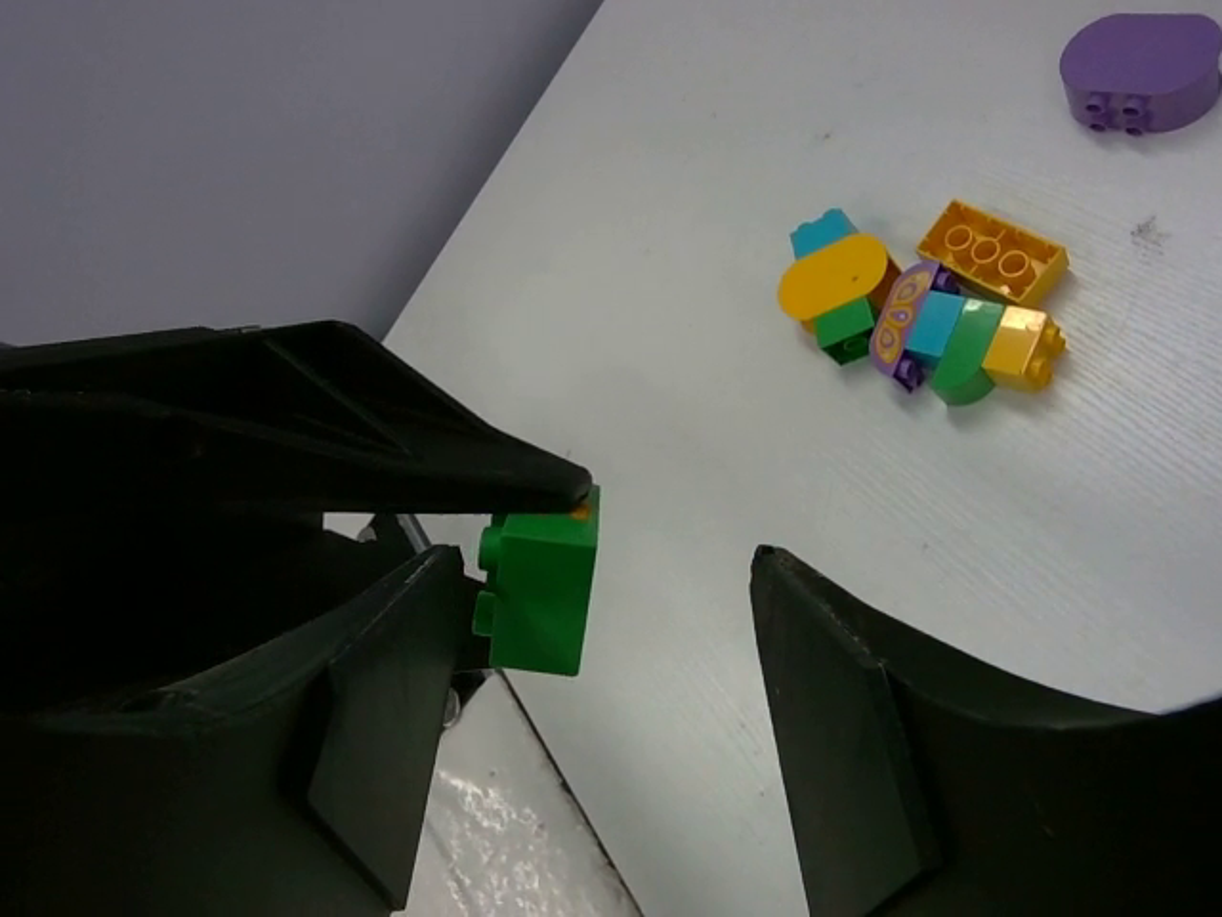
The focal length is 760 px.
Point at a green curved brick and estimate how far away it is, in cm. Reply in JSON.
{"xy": [961, 381], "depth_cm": 35.6}
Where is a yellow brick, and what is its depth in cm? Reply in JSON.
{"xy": [1024, 348], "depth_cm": 34.0}
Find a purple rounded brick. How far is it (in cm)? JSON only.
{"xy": [1138, 71], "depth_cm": 33.6}
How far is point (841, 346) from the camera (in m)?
0.41
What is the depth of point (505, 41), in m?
0.66
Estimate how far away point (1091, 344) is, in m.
0.35
